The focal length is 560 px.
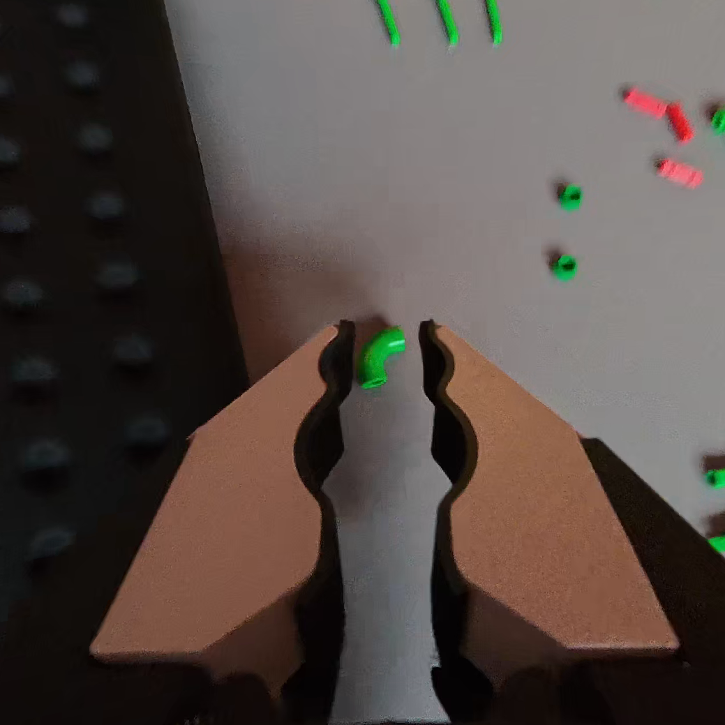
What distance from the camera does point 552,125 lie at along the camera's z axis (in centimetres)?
20.6

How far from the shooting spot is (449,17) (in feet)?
0.701

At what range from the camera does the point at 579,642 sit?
0.062 metres

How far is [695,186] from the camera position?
0.204 m

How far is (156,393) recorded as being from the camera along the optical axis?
14.5cm

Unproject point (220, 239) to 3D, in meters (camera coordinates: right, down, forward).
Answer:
(-0.044, -0.038, 0.182)

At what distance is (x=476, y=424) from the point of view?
0.097 meters

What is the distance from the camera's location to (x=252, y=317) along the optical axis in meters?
0.175

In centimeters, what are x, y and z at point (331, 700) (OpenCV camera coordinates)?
(-0.7, 8.8, 14.4)

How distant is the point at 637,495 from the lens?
0.081 m

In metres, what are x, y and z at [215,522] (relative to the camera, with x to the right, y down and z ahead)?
(-0.021, 0.023, 0.080)

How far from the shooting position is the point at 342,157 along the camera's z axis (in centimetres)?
19.5
